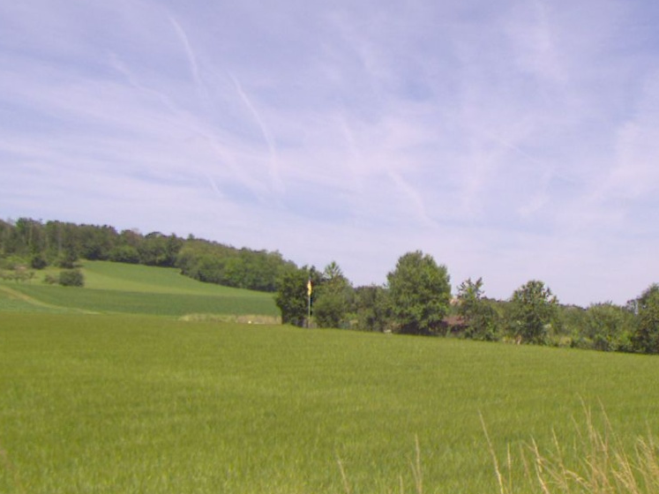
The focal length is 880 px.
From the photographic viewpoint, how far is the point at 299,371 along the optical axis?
35.2 m

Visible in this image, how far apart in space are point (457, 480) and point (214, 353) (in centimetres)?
2865

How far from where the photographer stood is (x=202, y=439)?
1774cm

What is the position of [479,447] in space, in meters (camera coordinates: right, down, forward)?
(3.10, 3.98, 17.63)

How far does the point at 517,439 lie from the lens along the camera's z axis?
62.4 feet

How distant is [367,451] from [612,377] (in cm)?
2459

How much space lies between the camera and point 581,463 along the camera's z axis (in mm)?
16200

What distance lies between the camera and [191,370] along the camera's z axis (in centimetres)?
3415

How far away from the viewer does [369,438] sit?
60.8 ft

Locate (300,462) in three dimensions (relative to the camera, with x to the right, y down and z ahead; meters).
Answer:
(-0.52, 3.75, 15.56)

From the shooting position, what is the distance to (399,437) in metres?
18.8

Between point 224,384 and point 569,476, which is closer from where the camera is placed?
point 569,476

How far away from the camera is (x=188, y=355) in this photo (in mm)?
40289

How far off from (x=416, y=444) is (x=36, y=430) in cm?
804

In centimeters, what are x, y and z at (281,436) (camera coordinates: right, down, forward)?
(-99, 383, 1823)

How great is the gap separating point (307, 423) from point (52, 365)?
17.1 m

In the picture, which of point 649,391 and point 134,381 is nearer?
point 134,381

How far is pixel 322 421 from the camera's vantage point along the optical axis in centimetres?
2091

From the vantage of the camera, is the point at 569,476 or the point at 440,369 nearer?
the point at 569,476

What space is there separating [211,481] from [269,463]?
169cm

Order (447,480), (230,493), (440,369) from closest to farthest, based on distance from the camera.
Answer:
(230,493) < (447,480) < (440,369)

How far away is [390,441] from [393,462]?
2522 millimetres

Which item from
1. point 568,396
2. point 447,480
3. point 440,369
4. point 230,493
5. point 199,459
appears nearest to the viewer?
point 230,493
